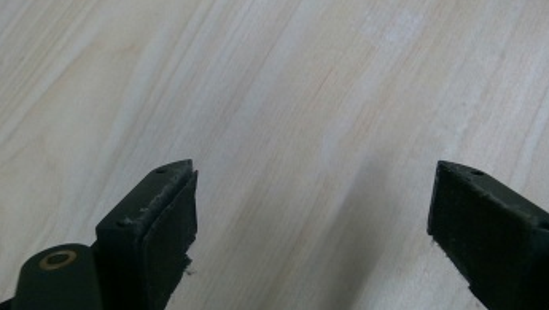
Q: How far is the spot at (x=110, y=167) to the spot at (x=223, y=123), in centimeters?
A: 4.7
Q: Which of the two, the spot at (x=59, y=26) or the spot at (x=416, y=294), is further from the camera?
A: spot at (x=59, y=26)
Q: Between the spot at (x=416, y=294) and the spot at (x=341, y=67), what's the distance, in centimeters?
A: 9.0
Q: I'd like the distance from the camera to the spot at (x=341, y=67). Answer in centimeters.
A: 13.8
Q: distance camera the spot at (x=223, y=123)
Answer in centimeters.
A: 13.6
